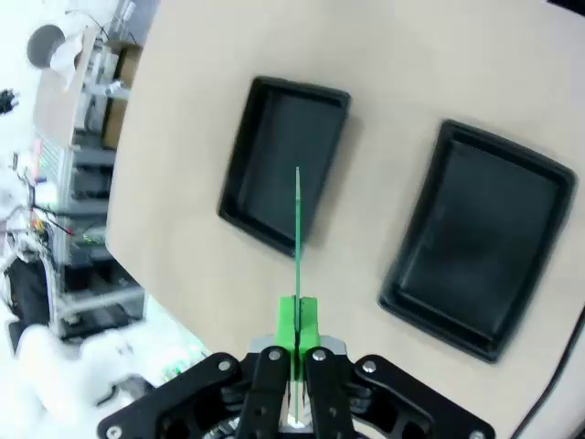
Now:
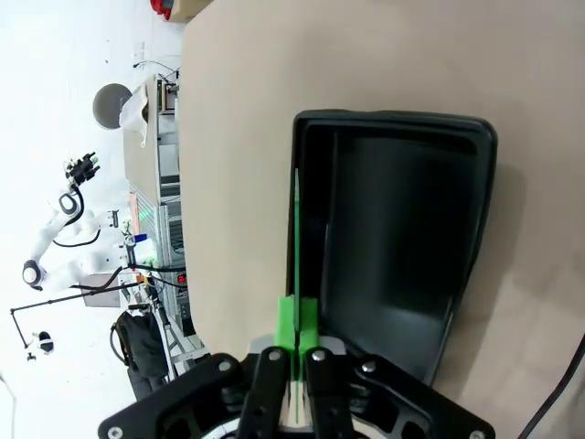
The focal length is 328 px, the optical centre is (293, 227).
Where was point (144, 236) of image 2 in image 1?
[44, 179]
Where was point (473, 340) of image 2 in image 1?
[334, 203]
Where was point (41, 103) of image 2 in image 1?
out of view
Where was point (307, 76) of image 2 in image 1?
[263, 58]
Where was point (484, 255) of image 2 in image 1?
[343, 158]
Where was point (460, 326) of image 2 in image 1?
[327, 196]
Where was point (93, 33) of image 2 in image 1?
out of view
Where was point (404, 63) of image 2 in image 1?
[321, 64]
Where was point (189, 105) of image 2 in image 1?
[154, 58]
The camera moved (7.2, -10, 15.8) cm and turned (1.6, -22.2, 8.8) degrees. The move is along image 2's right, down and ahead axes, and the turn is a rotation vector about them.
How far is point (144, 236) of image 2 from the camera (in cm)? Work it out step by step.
In image 1: (44, 179)
Lens distortion: too large to triangulate
Depth by eye ≈ 169.5 cm
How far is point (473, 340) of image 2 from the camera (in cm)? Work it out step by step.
In image 1: (334, 203)
Lens distortion: too large to triangulate
Depth by eye ≈ 16.3 cm
